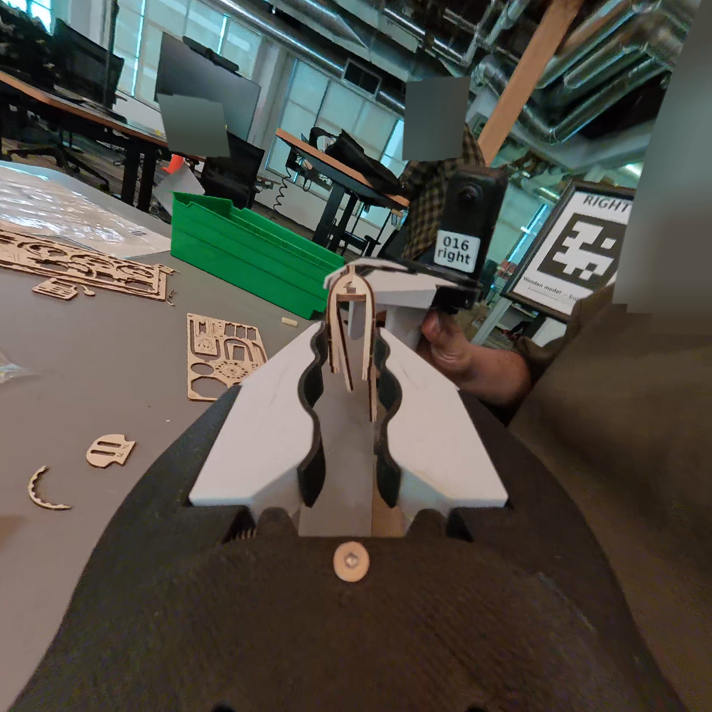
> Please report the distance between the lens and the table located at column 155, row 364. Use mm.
288 mm
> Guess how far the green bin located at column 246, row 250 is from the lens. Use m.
0.503 m
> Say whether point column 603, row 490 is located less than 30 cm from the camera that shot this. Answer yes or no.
yes
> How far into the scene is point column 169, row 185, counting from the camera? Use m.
2.773 m
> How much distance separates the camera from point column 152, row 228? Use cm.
59.6 cm
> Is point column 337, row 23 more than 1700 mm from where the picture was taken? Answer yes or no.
yes
